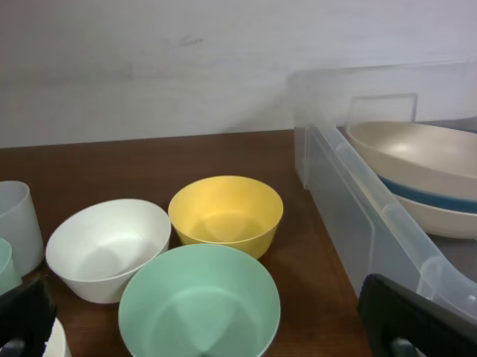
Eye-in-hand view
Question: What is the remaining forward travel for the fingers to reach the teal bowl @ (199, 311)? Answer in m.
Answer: approximately 0.130 metres

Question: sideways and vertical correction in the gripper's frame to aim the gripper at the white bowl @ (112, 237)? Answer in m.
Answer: left 0.110 metres, down 0.148 metres

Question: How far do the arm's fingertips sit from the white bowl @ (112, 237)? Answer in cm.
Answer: approximately 29.2 centimetres

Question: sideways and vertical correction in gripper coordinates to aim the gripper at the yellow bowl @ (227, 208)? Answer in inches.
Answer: right 0.8 inches, down 5.3 inches

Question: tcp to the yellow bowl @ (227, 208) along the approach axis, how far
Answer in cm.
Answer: approximately 27.0 centimetres

